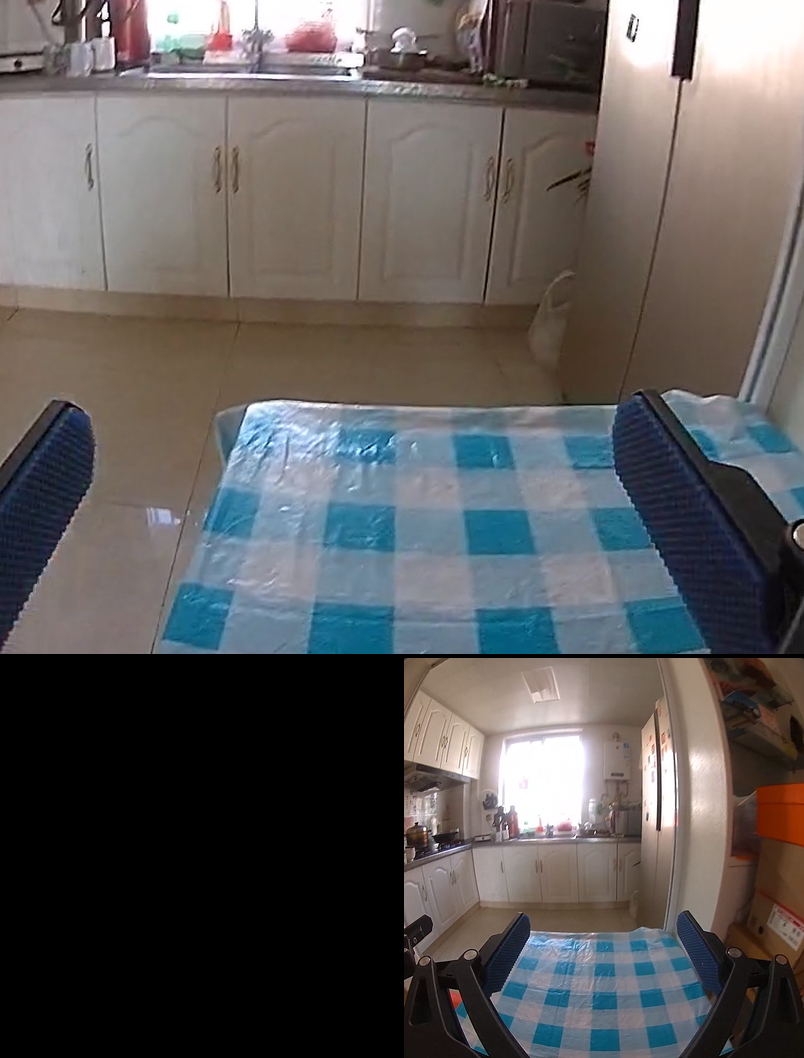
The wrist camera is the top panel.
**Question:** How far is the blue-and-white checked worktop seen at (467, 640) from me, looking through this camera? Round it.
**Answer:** Approximately 41 centimetres.

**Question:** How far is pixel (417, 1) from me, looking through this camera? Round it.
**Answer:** Approximately 206 centimetres.

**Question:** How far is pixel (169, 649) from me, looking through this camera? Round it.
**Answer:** Approximately 37 centimetres.

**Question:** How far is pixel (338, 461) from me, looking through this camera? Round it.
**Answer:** Approximately 58 centimetres.

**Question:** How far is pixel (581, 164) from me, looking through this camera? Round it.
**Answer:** Approximately 189 centimetres.

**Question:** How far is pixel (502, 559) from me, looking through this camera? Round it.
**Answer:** Approximately 48 centimetres.

